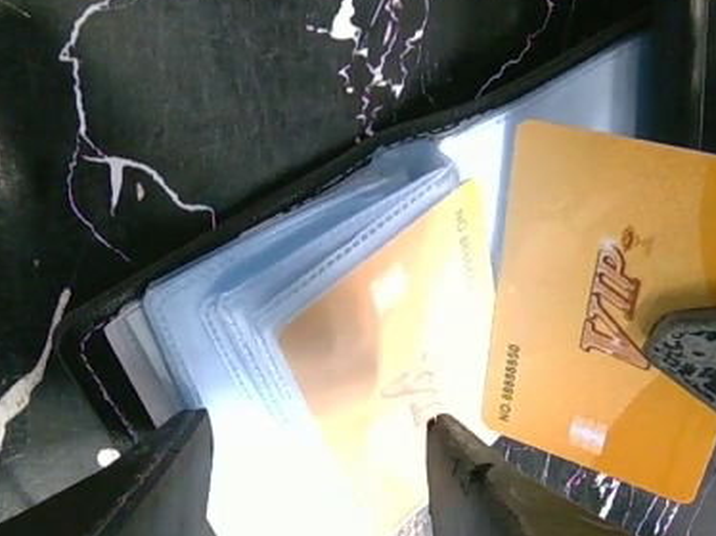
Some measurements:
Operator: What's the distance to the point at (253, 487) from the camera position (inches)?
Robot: approx. 6.2 inches
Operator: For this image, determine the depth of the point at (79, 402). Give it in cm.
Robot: approx. 13.9 centimeters
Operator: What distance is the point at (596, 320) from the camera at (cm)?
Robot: approx. 16.5 centimeters
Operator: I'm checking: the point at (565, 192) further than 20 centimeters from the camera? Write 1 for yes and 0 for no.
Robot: 0
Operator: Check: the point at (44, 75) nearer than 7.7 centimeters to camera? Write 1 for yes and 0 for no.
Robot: 0
